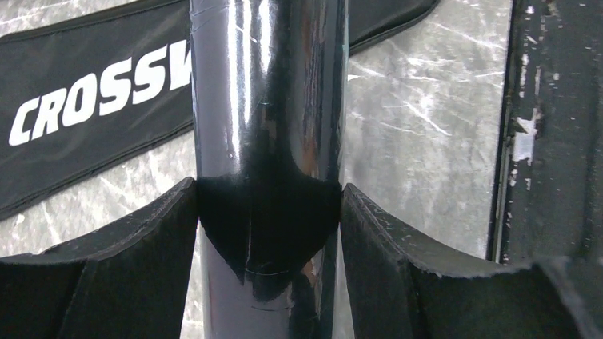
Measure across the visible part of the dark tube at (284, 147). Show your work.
Real size ≈ 5.5 cm
Opposite edges: (196, 147), (340, 147)
Size in pixels = 340 - 196 = 144 px
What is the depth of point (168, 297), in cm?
10.6
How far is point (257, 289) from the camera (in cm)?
13.2
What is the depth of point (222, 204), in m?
0.128
